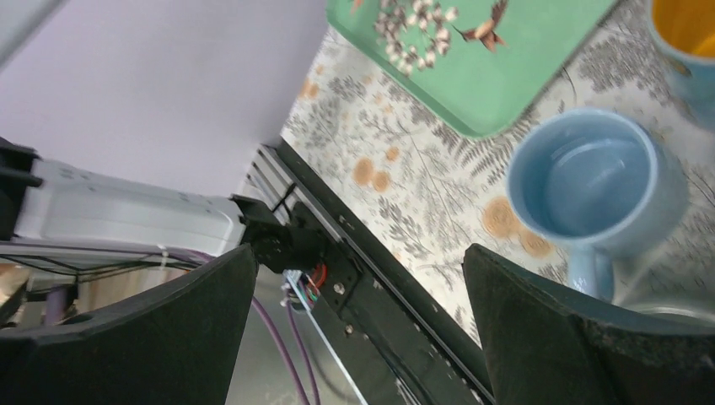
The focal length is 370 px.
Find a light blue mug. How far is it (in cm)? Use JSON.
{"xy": [597, 185], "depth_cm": 30.0}
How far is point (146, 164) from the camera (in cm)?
65.4
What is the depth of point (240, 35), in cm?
62.2
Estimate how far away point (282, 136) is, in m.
0.697
